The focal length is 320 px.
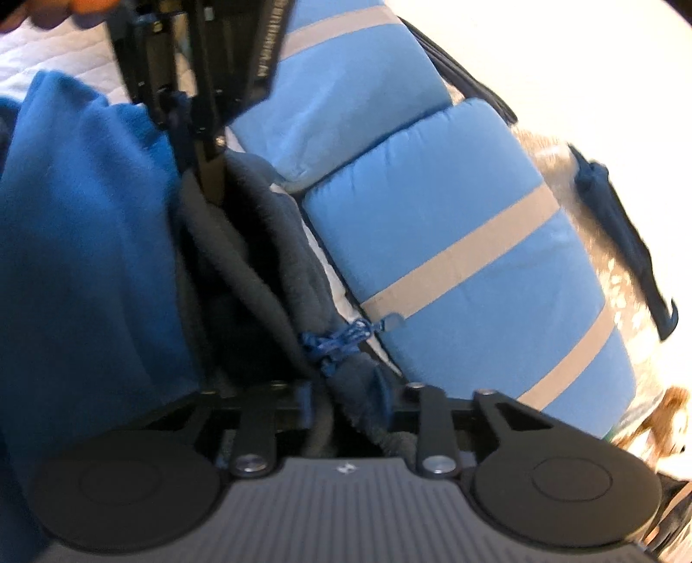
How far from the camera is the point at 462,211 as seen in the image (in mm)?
379

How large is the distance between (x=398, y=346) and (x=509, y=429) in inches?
13.26

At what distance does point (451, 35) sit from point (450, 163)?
579 mm

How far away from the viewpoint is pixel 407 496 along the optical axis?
4.7 centimetres

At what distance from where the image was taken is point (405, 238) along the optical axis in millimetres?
388

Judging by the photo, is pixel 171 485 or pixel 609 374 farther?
pixel 609 374

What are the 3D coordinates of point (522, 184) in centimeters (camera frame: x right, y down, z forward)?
(24.9, -14.9, 38.0)

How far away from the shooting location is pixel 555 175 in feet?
1.500

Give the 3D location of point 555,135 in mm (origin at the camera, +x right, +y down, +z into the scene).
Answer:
(519, -382, 592)

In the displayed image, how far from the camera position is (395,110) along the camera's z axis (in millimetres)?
401

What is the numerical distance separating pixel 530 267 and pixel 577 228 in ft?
0.706

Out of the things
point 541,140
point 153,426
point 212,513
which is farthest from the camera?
point 541,140

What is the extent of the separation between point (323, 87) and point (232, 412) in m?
0.428

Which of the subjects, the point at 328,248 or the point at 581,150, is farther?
the point at 581,150

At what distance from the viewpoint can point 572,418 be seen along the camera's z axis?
1.194 feet

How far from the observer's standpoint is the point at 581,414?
0.363m

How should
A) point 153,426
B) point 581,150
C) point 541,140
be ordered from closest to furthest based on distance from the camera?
point 153,426
point 541,140
point 581,150

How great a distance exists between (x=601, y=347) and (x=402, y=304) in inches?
12.88

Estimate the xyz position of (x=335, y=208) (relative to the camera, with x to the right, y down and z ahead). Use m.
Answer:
(-0.010, -0.108, 0.408)

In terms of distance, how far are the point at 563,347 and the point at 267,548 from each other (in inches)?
18.12

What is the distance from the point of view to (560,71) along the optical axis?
0.540 metres

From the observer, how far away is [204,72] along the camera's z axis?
87 millimetres
